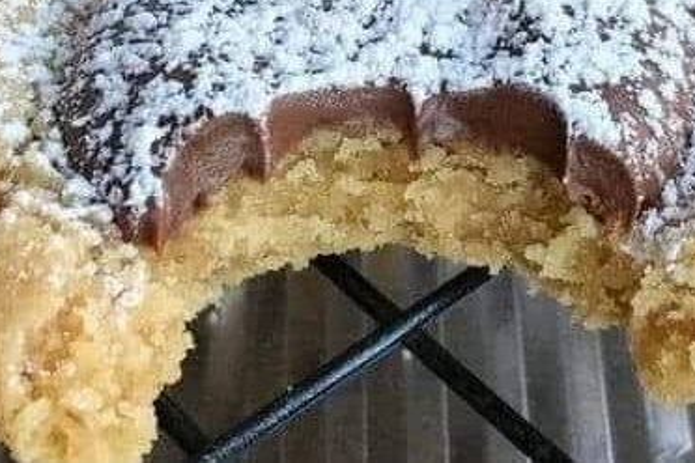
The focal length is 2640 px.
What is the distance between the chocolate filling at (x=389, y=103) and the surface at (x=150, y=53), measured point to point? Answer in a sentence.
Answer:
The straight-line distance between the chocolate filling at (x=389, y=103) and the surface at (x=150, y=53) is 0.02 m.
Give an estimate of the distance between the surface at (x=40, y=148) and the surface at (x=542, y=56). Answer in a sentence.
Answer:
The straight-line distance between the surface at (x=40, y=148) and the surface at (x=542, y=56) is 0.04 m.
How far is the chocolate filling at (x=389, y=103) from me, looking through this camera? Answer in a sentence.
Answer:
The camera sees the chocolate filling at (x=389, y=103) at a depth of 0.20 m.
